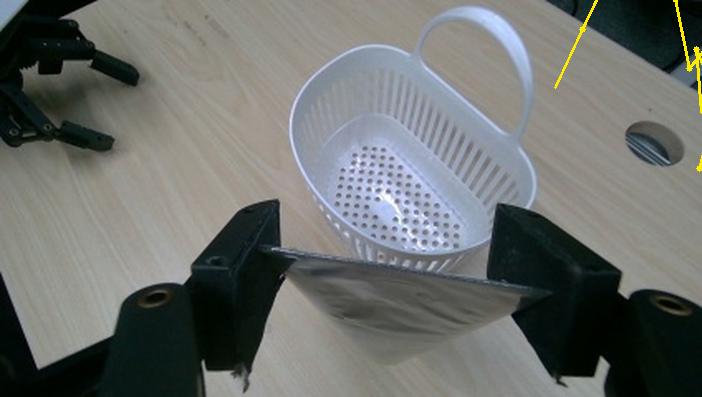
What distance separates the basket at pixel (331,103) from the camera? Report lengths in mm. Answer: The basket at pixel (331,103) sits about 277 millimetres away.
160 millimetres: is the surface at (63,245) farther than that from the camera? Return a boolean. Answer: True
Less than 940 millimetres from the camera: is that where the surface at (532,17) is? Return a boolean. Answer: True
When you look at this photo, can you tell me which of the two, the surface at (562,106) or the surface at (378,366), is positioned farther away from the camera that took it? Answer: The surface at (562,106) is farther.
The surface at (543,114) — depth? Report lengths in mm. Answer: It's about 348 millimetres away.
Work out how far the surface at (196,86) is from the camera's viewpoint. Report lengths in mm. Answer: 381 millimetres or so.
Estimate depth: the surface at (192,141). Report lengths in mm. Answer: Somewhere near 351 millimetres.
